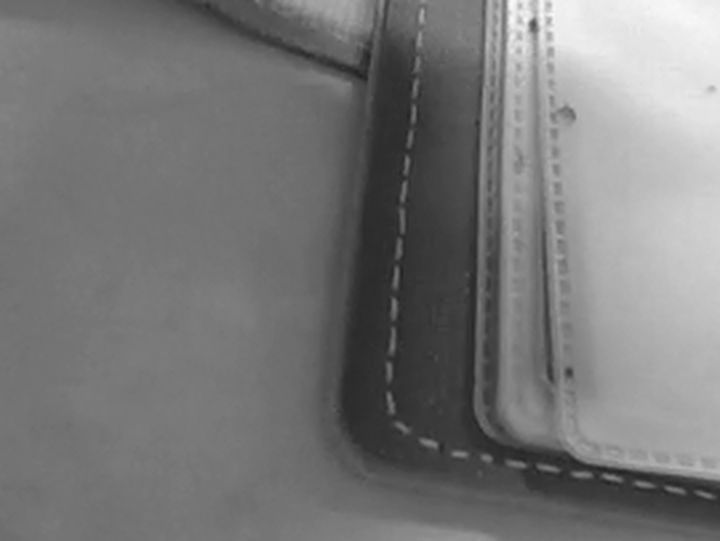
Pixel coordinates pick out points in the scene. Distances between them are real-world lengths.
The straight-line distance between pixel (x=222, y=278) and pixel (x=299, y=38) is 27 mm.
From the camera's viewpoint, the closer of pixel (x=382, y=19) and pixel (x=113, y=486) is pixel (x=113, y=486).
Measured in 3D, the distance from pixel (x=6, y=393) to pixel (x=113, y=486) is 10 mm.
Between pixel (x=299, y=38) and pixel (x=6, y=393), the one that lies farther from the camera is pixel (x=299, y=38).
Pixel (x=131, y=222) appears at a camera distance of 90 mm.
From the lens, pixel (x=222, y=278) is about 89 mm away.
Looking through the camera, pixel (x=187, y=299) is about 87 mm away.
